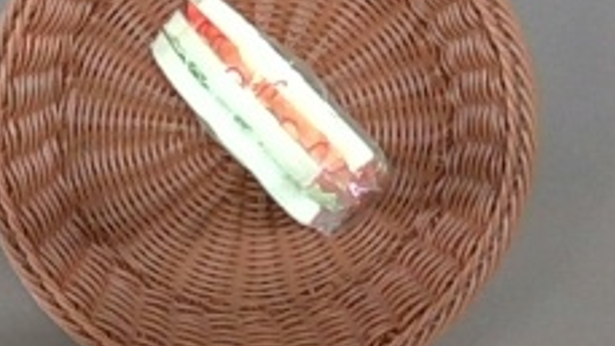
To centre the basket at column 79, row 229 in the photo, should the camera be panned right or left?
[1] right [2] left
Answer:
[2] left
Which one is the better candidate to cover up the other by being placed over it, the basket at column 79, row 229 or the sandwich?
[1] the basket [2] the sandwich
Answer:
[1] the basket
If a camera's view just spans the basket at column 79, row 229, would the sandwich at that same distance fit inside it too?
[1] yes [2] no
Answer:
[1] yes
